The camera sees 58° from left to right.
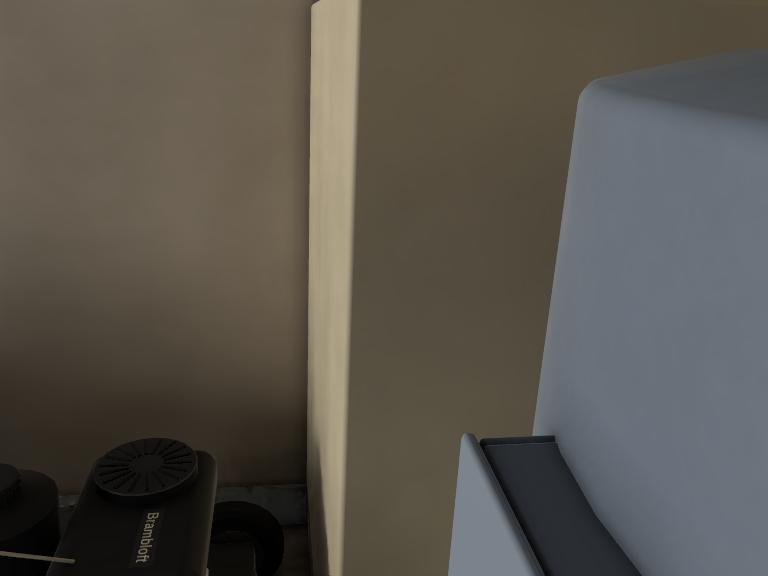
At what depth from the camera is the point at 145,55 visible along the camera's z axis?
1.102m

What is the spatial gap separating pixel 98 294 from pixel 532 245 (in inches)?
34.67

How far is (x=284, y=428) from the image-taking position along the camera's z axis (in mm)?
1369

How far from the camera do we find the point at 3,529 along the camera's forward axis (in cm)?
78.6

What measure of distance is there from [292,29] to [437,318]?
69.5 centimetres

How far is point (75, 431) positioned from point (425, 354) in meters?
0.936

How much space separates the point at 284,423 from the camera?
136.6 centimetres

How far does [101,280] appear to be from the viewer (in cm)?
121.5

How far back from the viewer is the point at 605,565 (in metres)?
0.240

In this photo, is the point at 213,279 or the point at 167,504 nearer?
the point at 167,504

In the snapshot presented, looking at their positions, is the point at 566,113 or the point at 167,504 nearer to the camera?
the point at 566,113

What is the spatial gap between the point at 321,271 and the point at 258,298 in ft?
1.269

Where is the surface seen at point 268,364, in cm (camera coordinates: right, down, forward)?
(-21.8, 14.5, 131.7)

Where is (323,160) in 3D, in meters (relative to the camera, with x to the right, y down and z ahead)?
(-0.075, -0.158, 0.861)

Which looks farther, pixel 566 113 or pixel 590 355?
pixel 566 113

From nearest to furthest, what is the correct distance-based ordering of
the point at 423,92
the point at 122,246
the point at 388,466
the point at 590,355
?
the point at 590,355 < the point at 423,92 < the point at 388,466 < the point at 122,246

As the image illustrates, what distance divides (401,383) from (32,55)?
841 millimetres

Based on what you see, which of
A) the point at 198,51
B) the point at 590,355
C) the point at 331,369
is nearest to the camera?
the point at 590,355

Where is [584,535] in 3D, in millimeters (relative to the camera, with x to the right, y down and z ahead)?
(73, 90, 254)

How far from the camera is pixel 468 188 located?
58.4cm

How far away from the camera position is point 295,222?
1230mm

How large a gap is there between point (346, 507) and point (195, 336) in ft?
2.249

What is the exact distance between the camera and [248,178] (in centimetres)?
119.2
